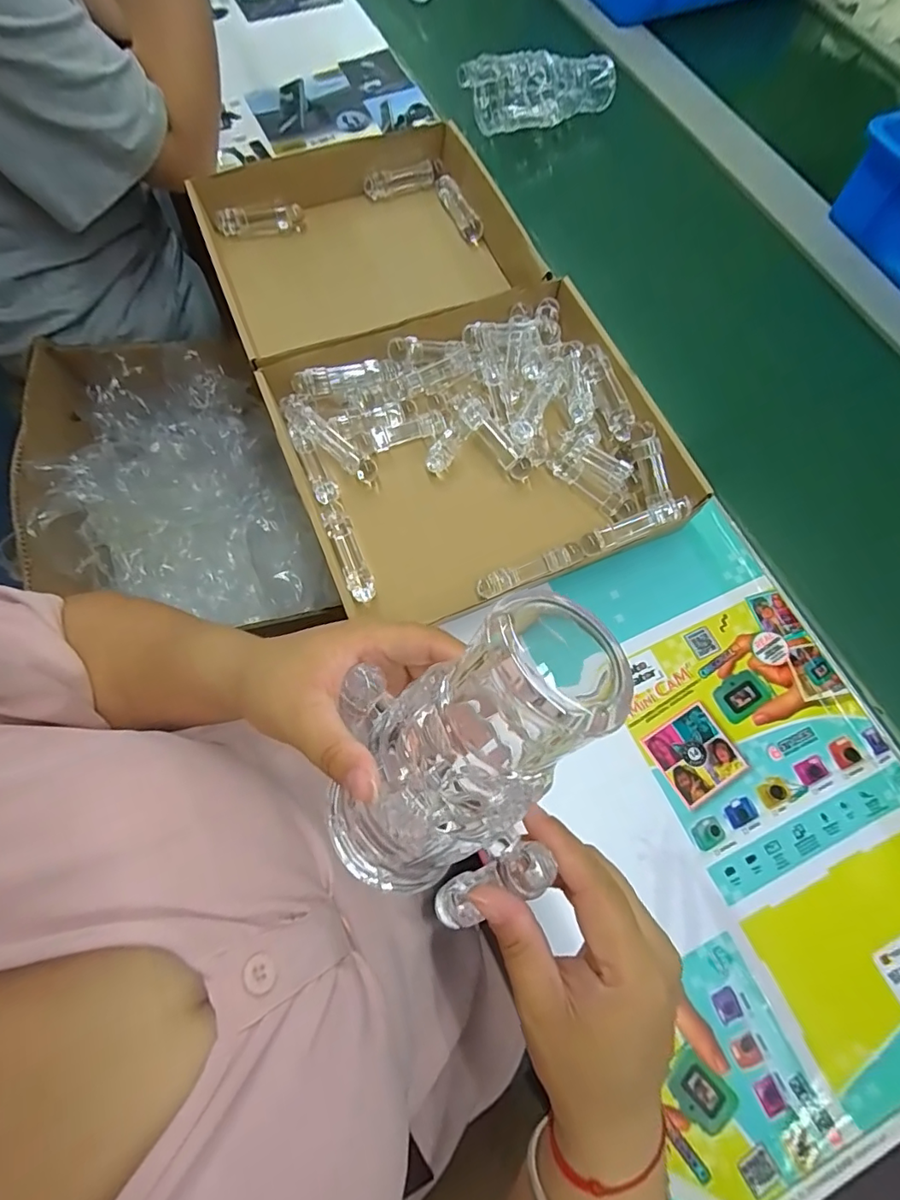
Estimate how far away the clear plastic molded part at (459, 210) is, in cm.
59.9
